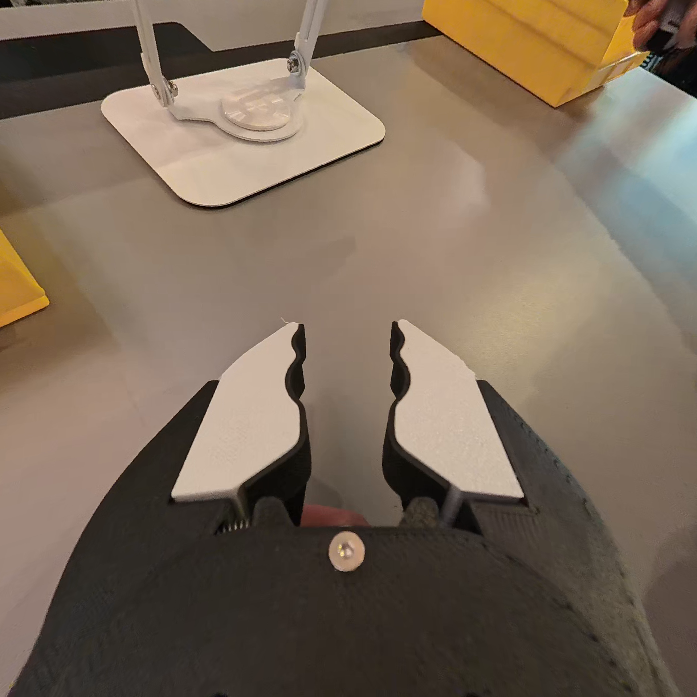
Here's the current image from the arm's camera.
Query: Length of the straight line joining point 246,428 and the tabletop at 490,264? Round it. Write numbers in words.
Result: ten inches
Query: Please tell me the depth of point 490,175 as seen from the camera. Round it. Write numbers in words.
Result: twelve inches
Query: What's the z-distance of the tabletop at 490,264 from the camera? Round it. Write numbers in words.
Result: ten inches
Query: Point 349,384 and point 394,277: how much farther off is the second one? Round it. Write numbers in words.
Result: two inches
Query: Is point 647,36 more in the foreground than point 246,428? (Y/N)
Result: N
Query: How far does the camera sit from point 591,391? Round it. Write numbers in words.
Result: eight inches
